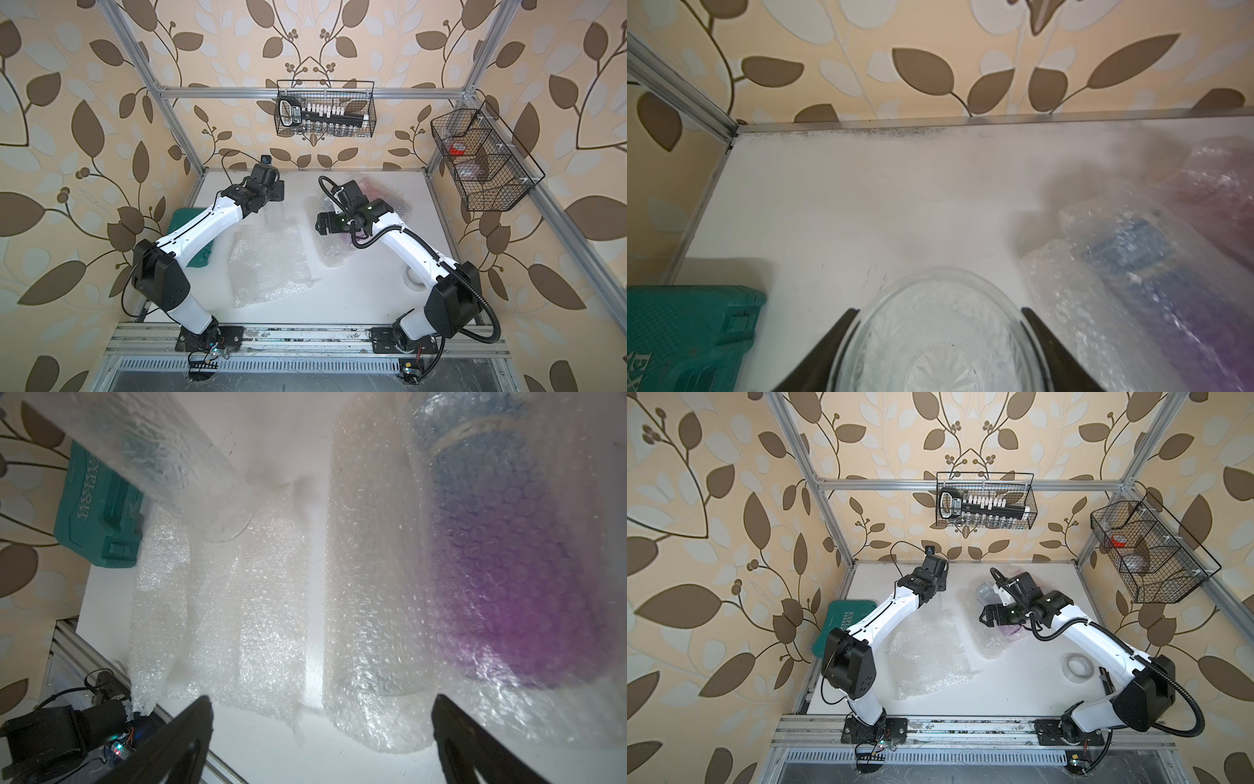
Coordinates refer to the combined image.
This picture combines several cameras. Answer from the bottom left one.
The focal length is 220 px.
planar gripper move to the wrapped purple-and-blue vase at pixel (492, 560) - 118 millimeters right and 36 millimeters up
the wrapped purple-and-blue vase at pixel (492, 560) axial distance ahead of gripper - 78 millimeters
